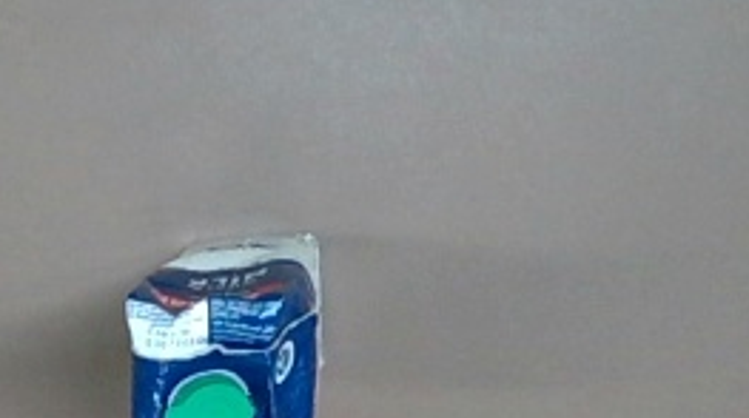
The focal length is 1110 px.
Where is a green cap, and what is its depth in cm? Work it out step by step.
Location: (209, 413)
Endpoints: (166, 412), (252, 412)
Size in pixels = 252 - 166 = 86 px
Real size ≈ 3.3 cm
Depth = focal length * real size / size in pixels = 1110 * 3.3 / 86 = 42.6 cm
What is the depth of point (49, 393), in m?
0.634
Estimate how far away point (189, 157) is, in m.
0.614
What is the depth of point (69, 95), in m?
0.610
